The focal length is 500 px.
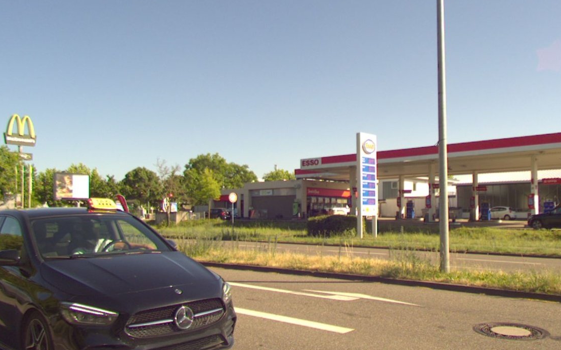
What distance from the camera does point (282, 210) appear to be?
187 feet

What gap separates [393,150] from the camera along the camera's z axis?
3901 cm

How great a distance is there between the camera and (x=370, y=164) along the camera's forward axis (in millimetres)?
31702

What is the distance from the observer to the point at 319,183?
65.0 m

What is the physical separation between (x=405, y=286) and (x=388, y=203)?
191ft

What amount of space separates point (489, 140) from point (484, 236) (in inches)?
284

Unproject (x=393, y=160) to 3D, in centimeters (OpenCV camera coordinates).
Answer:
(888, -111, 3914)

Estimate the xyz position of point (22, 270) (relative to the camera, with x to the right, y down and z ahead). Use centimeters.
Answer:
(-240, 87, 481)

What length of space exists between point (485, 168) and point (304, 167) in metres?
16.4

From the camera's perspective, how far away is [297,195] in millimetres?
54860

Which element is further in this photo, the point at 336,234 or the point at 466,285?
the point at 336,234

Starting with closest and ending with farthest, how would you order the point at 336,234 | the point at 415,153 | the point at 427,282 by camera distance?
the point at 427,282 < the point at 336,234 < the point at 415,153

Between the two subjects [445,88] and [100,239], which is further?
[445,88]

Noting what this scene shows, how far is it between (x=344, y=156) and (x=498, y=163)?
1253 cm

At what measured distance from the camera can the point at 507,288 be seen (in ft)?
27.1

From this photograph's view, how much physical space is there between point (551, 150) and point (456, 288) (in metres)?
28.5

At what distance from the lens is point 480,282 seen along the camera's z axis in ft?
28.5

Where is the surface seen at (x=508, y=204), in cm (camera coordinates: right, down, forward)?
(2558, 322, 5518)

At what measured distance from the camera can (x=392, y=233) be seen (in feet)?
112

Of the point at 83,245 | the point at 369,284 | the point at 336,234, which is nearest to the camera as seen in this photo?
the point at 83,245

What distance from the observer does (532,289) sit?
7942 mm

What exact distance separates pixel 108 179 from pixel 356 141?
48860mm

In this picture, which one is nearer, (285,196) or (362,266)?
(362,266)
